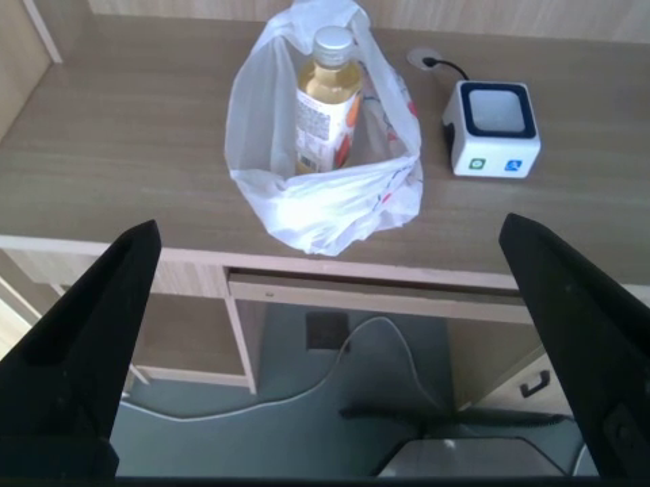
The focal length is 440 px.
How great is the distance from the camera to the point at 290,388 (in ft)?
3.502

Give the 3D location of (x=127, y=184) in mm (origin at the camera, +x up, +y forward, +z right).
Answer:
(70, 527, -236)

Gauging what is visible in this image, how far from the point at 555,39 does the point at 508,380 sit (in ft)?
1.872

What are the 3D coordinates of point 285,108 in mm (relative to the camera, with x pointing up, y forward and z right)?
(160, 546, -50)

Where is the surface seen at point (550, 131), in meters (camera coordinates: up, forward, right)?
(0.148, 0.636, 0.296)

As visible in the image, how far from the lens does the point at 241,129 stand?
0.539 metres

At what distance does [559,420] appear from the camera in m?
1.091

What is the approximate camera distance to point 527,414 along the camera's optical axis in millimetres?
1091

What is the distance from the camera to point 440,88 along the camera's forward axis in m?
0.672

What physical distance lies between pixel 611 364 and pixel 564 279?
21 mm

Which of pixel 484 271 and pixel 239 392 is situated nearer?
pixel 484 271

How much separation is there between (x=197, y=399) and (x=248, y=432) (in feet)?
0.469

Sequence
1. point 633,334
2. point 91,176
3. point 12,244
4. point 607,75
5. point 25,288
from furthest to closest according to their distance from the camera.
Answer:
1. point 607,75
2. point 25,288
3. point 91,176
4. point 12,244
5. point 633,334

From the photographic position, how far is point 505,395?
2.945 ft

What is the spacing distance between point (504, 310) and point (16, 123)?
0.674 m

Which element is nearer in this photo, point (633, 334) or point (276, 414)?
point (633, 334)

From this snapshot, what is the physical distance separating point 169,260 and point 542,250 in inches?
17.40

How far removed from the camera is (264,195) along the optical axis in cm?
45.8

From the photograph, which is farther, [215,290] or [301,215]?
[215,290]

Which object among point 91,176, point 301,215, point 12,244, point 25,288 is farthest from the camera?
point 25,288

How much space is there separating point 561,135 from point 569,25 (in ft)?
0.759

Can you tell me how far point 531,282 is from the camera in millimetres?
119

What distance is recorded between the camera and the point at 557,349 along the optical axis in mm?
109
